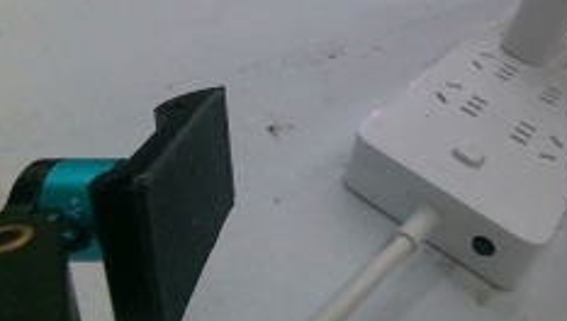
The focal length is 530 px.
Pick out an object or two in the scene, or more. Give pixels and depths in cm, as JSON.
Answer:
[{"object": "strip", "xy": [487, 154], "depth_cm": 21.3}]

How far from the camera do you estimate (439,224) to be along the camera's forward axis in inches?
8.07

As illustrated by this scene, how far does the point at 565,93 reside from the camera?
254 millimetres

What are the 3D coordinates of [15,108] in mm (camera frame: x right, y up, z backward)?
(-115, 24, -248)

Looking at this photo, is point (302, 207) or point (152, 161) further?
point (302, 207)

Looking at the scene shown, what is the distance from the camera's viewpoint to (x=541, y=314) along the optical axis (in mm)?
196

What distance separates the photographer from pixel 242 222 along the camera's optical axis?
0.705 feet

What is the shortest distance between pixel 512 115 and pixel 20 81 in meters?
0.230

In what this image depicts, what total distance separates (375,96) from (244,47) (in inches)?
3.15

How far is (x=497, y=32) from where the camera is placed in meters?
0.292

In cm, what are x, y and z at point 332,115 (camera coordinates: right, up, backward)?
(2.5, 2.3, -26.7)

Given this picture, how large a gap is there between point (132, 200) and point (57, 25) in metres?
0.254

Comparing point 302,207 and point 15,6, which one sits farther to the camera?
point 15,6

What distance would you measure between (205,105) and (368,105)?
0.618 feet

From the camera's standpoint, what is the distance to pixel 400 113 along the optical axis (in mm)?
226

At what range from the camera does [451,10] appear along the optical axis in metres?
0.368

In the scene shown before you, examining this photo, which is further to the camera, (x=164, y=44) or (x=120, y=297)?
(x=164, y=44)

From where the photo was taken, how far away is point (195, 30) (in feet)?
1.013
